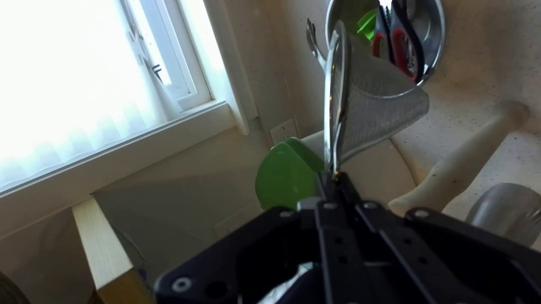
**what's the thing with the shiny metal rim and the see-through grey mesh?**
that's a mesh strainer.

**Find the distance between the strainer located at (376, 110) and the camera. (in cm)**
16.1 cm

**Pixel (474, 150) from the strainer located at (376, 110), distance (cm)?**
26.1 cm

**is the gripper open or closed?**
it looks closed, with its jaws together at the strainer's rim.

**What's the range from the camera to pixel (482, 131) (cm)?**
39.0 cm

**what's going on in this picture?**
a black robot gripper is up by a mesh strainer over a light counter with some kitchen things on it, next to a bright window.

